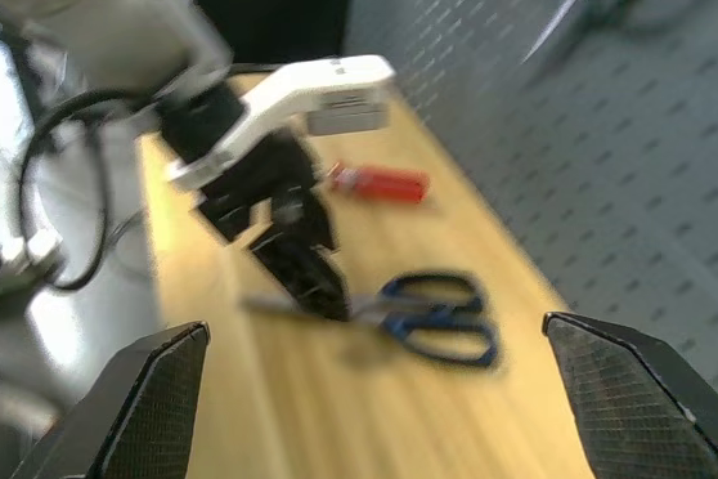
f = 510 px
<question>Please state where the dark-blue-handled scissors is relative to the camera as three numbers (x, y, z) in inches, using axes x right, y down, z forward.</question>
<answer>(3.1, 0.3, 14.0)</answer>
